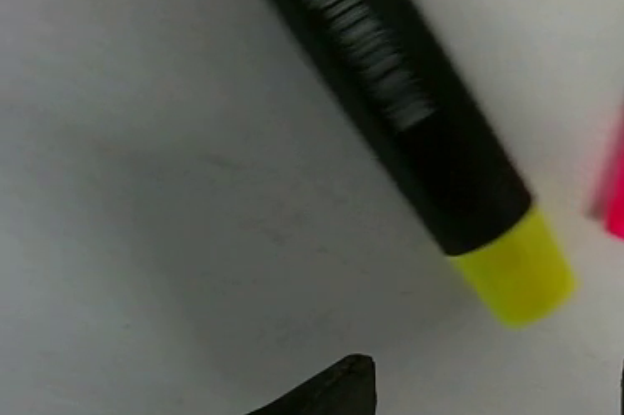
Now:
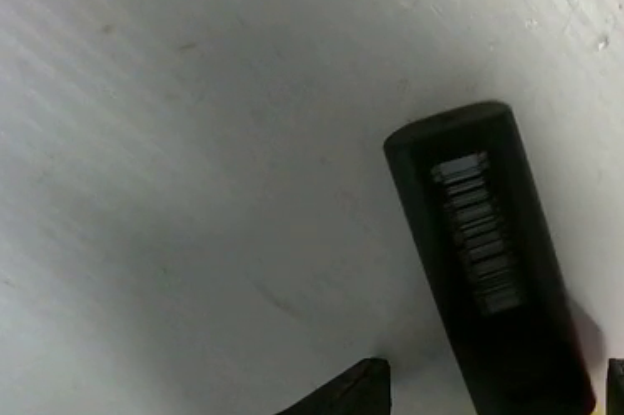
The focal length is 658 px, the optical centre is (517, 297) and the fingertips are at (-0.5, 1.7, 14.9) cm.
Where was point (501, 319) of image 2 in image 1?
[418, 131]
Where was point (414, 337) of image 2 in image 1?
[354, 174]
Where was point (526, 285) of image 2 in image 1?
[432, 93]
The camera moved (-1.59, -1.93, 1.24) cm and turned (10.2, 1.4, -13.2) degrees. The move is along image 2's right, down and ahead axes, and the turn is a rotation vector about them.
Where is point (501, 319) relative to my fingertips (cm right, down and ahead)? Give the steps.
Match in image 1: (418, 131)
Lens distortion: small
With the camera's turn undone = (418, 131) rotated by (-10.2, -1.4, 13.2) degrees = (431, 231)
Shift in y = 231 - 319 = -88 px
Pixels from centre = 231 - 297 = -66 px
Depth = (focal length * move down - pixels from centre * move ahead) / shift = (658 * (-1.93) - (-66) * 1.24) / (-88) = (-1269.94 - (-81.84)) / (-88) = -1188.1 / (-88) = 13.5 cm
Right of the camera = (x - centre x) * depth / focal length = (501 - 517) * 13.5 / 658 = -0.3 cm
Down from the camera = (y - centre y) * depth / focal length = (319 - 297) * 13.5 / 658 = 0.5 cm
Offset = (right, down, depth) - fingertips = (-0.3, 0.5, 13.5) - (-0.5, 1.7, 14.9) = (0.2, -1.2, -1.4) cm
If I closed now, would that point be between the fingertips? no
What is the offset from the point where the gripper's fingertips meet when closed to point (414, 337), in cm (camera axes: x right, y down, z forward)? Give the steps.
Match in image 1: (354, 174)
Lens distortion: small
With the camera's turn undone = (354, 174) rotated by (-10.2, -1.4, 13.2) degrees = (359, 256)
Shift in y = 256 - 337 = -81 px
Pixels from centre = 256 - 297 = -41 px
Depth = (focal length * move down - pixels from centre * move ahead) / shift = (658 * (-1.93) - (-41) * 1.24) / (-81) = (-1269.94 - (-50.84)) / (-81) = -1219.1 / (-81) = 15.1 cm
Right of the camera = (x - centre x) * depth / focal length = (414 - 517) * 15.1 / 658 = -2.4 cm
Down from the camera = (y - centre y) * depth / focal length = (337 - 297) * 15.1 / 658 = 0.9 cm
Offset = (right, down, depth) - fingertips = (-2.4, 0.9, 15.1) - (-0.5, 1.7, 14.9) = (-1.9, -0.8, 0.2) cm
If I closed now, would that point be between the fingertips? maybe
